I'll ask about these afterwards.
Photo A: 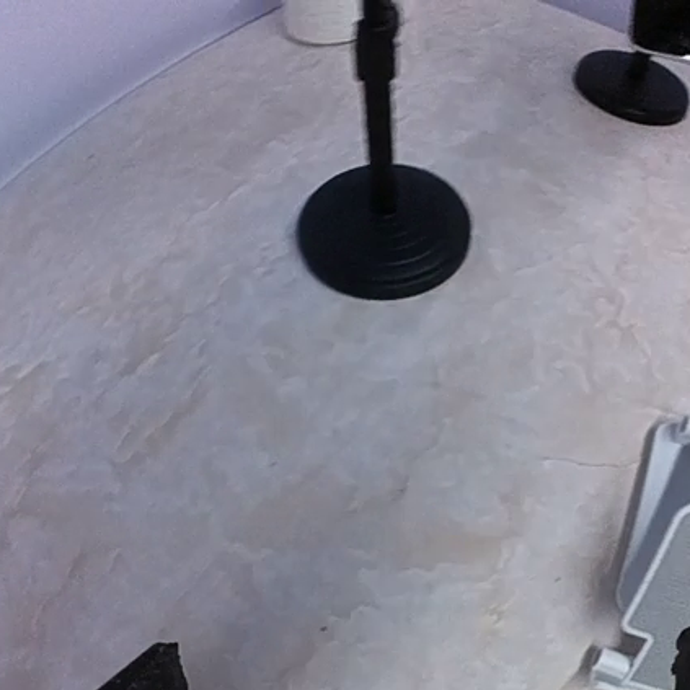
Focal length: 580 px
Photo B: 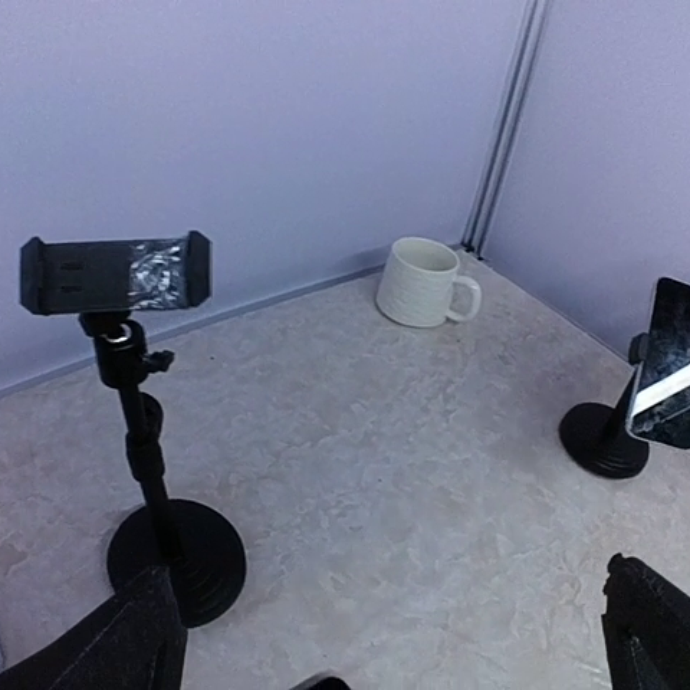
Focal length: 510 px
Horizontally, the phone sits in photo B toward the right.
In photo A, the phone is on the right.
